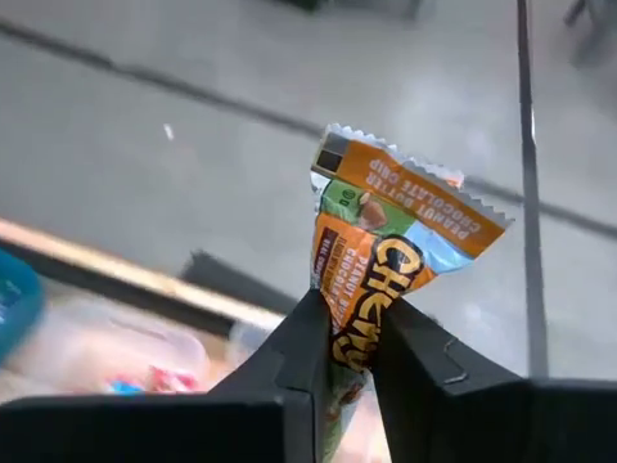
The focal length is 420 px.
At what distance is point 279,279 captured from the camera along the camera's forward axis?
4.632 ft

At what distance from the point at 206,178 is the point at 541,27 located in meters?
2.622

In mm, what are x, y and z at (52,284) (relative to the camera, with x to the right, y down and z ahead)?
(-278, 58, 446)

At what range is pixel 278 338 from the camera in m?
0.075

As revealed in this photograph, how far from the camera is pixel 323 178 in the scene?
9.6cm

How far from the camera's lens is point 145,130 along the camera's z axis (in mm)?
1711

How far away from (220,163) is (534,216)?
1355 millimetres

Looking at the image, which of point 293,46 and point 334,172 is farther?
point 293,46

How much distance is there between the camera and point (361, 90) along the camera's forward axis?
6.988 feet

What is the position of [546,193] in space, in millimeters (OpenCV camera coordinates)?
(1089, -174, 1901)

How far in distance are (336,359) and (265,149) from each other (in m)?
1.729

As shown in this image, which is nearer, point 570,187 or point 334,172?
point 334,172

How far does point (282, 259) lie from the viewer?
1.464 meters

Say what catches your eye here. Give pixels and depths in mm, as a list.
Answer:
- orange-wrapped granola bar (395, 251): 87 mm

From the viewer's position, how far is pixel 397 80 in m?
2.233

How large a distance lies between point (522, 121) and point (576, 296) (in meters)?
1.039

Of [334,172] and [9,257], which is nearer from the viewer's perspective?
[334,172]

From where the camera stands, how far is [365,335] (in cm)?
8.9
